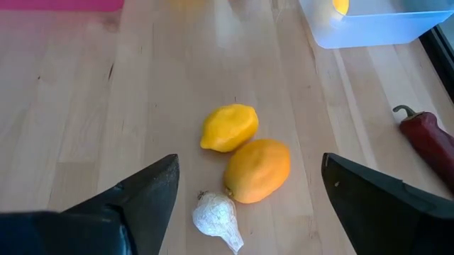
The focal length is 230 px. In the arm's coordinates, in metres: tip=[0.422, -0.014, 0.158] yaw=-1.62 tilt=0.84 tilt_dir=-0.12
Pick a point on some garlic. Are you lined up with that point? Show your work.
Garlic: at (215, 212)
Spot straight below the gripper: (228, 204)
Offset right in the image ≈ -0.012 m
Offset up in the image ≈ -0.008 m
Image right, in the arm's axes = (cos(yaw), sin(yaw)) = (cos(-1.62), sin(-1.62)) = (-0.049, -0.999)
Image up, in the arm's axes = (-sin(yaw), cos(yaw)) = (0.999, -0.049)
Move = offset right · image right + offset up · image up = -0.012 · (-0.049, -0.999) + (-0.008) · (0.999, -0.049) = (-0.007, 0.012) m
Goal = tip + move = (0.422, -0.014) + (-0.007, 0.012) = (0.415, -0.002) m
Distance to move = √((-0.007)² + 0.012²) = 0.014 m
Lined up (within 0.02 m)? 0.014 < 0.02, so yes
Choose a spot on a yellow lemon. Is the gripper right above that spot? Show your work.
Yellow lemon: at (230, 124)
Spot straight below the gripper: (228, 204)
Offset right in the image ≈ 0.002 m
Offset up in the image ≈ 0.079 m
Image right, in the arm's axes = (cos(yaw), sin(yaw)) = (cos(-1.62), sin(-1.62)) = (-0.049, -0.999)
Image up, in the arm's axes = (-sin(yaw), cos(yaw)) = (0.999, -0.049)
Move = offset right · image right + offset up · image up = 0.002 · (-0.049, -0.999) + 0.079 · (0.999, -0.049) = (0.079, -0.006) m
Goal = tip + move = (0.422, -0.014) + (0.079, -0.006) = (0.501, -0.020) m
Distance to move = √(0.079² + (-0.006)²) = 0.079 m
Lined up (within 0.02 m)? 0.079 ≥ 0.02, so no
